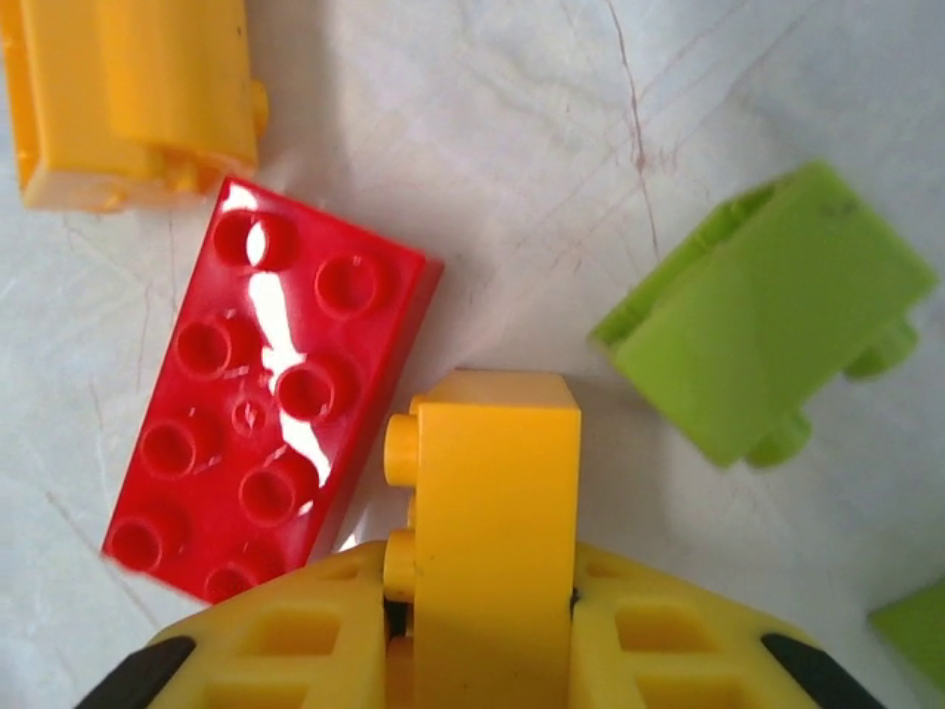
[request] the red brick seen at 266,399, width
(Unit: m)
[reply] 0.033m.
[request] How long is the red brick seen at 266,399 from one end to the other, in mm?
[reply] 63mm.
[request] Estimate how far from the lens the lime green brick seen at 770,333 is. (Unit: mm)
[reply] 64mm.
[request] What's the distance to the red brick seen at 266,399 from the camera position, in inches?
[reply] 3.3in.
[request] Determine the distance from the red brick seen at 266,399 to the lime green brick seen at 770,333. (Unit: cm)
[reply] 6.7cm.
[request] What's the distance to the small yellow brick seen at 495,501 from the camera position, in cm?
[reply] 6.7cm.
